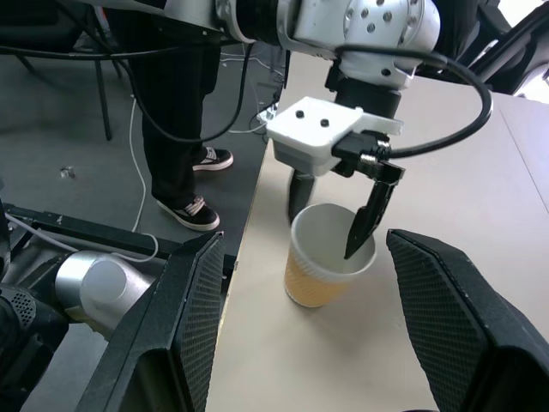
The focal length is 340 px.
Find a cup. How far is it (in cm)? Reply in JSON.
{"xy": [319, 275], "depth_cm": 25.3}
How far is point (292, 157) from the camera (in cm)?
21.9
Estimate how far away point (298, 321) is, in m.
0.32
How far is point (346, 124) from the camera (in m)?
0.21
